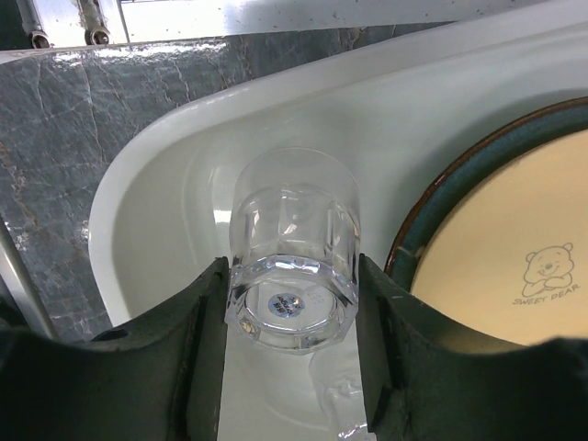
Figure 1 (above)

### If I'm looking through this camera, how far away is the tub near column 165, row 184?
16.8 cm

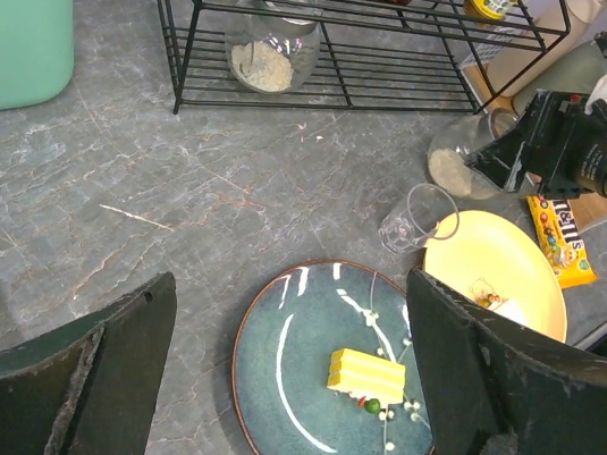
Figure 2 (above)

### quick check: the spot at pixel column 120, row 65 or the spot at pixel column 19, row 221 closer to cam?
the spot at pixel column 19, row 221

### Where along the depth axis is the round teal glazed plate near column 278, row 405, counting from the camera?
38.2 cm

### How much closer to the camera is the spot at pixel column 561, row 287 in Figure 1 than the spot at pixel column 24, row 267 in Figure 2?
12.3 cm

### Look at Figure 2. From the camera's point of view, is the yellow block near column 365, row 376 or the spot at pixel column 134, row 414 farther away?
the yellow block near column 365, row 376

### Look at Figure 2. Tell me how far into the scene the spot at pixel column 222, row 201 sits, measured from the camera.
45.2 cm

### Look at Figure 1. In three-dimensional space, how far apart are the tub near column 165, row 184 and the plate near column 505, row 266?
20.7 cm

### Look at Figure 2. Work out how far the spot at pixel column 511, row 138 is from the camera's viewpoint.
44.0 cm

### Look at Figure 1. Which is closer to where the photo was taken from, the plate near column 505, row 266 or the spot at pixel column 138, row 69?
the spot at pixel column 138, row 69

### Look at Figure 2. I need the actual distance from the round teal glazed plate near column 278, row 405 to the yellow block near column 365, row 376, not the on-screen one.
8.1 cm

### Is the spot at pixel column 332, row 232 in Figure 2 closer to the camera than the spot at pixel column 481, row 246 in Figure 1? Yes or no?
no

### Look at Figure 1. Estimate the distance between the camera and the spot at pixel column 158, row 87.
17.8 cm

